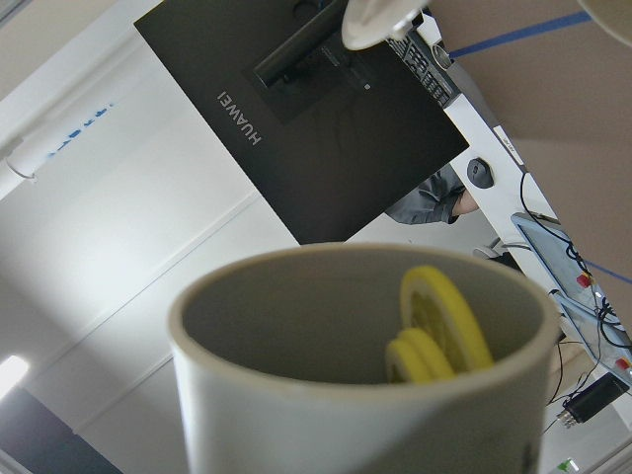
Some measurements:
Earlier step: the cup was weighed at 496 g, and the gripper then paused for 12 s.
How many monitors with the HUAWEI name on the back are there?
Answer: There is one monitor with the HUAWEI name on it.
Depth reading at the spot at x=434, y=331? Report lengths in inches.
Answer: 4.5 inches
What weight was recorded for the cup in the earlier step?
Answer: The cup was recorded at 496 g.
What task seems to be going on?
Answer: Putting yellow slices in a cup
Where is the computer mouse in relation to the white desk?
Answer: The computer mouse is on the white desk.
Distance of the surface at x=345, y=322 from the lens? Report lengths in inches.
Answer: 5.5 inches
